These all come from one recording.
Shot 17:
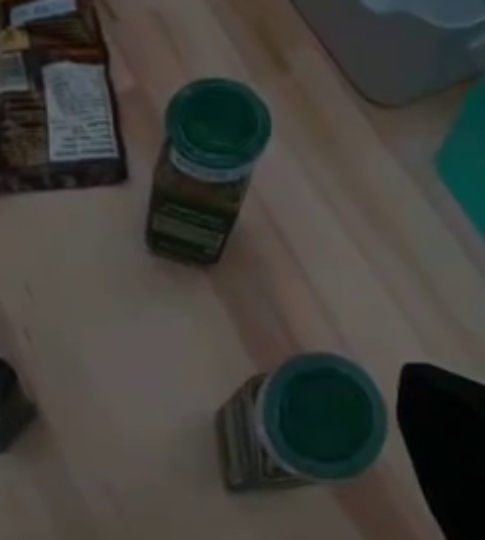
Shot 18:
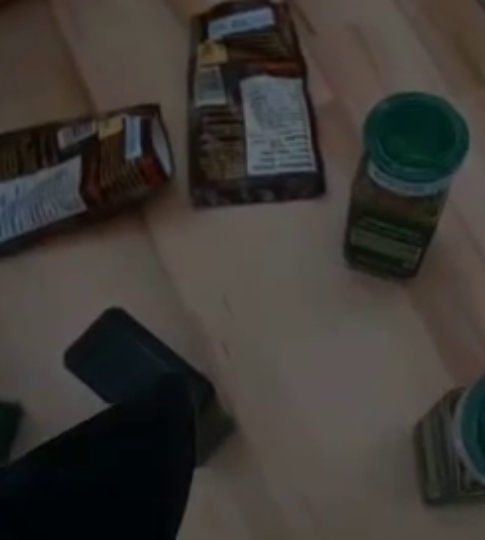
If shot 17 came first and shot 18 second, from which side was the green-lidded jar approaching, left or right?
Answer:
left
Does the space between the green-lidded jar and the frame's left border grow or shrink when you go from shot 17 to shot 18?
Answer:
grow
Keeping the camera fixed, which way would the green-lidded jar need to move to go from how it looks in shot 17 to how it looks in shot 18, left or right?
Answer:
right
